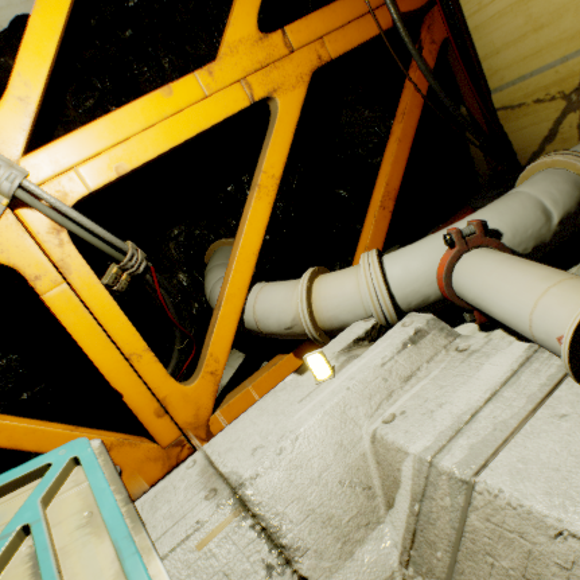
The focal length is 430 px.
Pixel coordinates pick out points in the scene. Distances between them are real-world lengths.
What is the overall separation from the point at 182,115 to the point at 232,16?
924 millimetres

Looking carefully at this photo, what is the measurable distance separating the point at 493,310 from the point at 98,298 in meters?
2.66

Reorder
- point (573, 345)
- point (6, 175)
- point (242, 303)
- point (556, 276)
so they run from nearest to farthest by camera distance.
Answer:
point (573, 345) < point (556, 276) < point (6, 175) < point (242, 303)

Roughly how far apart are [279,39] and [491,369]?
3.21m

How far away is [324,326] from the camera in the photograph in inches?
129

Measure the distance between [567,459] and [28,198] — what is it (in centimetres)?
331

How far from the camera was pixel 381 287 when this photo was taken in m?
2.97

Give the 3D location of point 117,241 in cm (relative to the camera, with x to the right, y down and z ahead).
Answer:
(-134, -36, 333)

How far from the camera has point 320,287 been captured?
3273 millimetres

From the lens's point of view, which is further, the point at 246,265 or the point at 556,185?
the point at 246,265

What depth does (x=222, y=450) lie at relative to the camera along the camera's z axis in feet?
8.23

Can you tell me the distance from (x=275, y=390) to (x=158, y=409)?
3.73 ft

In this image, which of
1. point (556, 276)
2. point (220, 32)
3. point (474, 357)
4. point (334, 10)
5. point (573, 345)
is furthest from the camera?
point (220, 32)

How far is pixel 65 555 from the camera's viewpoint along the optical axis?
1.76 m

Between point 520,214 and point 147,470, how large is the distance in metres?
3.33

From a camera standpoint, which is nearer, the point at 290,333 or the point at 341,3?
the point at 290,333

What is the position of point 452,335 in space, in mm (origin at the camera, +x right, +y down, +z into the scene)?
(968, 287, 2597)

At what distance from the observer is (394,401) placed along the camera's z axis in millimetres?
2332

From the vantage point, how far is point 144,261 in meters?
3.54

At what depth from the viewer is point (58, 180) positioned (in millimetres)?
3064

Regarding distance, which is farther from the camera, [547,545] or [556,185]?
[556,185]

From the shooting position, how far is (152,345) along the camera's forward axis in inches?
198

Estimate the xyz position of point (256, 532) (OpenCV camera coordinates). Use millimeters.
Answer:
(-164, 1174, 1975)
